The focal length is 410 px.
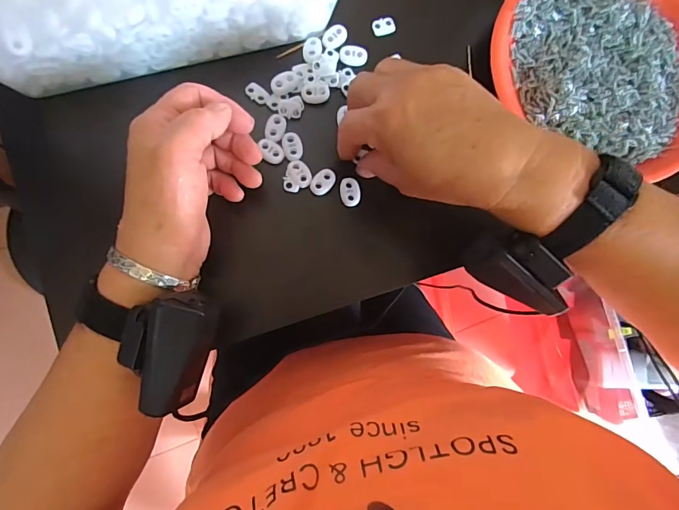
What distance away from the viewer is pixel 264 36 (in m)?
0.323

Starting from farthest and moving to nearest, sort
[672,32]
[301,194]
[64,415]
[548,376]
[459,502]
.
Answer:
[548,376]
[672,32]
[301,194]
[64,415]
[459,502]

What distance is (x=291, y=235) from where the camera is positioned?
0.327 m

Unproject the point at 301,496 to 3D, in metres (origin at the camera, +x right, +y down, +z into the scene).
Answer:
(-0.019, 0.118, 0.195)

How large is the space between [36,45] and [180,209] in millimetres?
154

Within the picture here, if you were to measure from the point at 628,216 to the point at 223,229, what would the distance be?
265 mm

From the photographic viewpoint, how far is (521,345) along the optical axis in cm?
65.6

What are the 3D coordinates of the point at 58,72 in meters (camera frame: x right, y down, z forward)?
(-0.198, -0.128, 0.288)

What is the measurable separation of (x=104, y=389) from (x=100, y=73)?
0.750 feet

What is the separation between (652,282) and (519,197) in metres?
0.089

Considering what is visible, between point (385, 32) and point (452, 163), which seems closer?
point (452, 163)

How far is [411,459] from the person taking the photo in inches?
8.06

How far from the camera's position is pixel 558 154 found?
23.7 cm

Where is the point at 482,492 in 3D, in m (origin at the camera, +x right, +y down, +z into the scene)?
(0.065, 0.108, 0.183)

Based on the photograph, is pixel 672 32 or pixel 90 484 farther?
pixel 672 32

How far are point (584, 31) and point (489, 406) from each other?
0.315m

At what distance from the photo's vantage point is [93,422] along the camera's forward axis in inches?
9.18

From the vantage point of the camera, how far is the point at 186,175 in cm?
22.5

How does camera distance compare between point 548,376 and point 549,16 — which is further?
point 548,376

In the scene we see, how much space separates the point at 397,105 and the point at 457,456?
196mm

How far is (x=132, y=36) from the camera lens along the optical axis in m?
0.276

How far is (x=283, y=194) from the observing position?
0.324 meters

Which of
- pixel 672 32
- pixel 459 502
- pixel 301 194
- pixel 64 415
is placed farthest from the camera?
pixel 672 32
